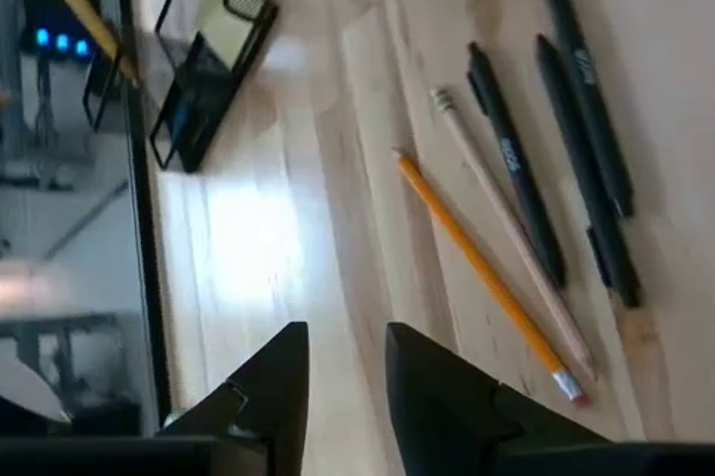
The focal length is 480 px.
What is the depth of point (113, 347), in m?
2.994
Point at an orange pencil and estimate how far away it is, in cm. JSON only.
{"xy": [485, 275], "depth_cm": 26.4}
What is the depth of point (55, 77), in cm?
352.1
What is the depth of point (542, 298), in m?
0.242
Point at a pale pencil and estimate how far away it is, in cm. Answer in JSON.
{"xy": [518, 238], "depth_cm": 24.9}
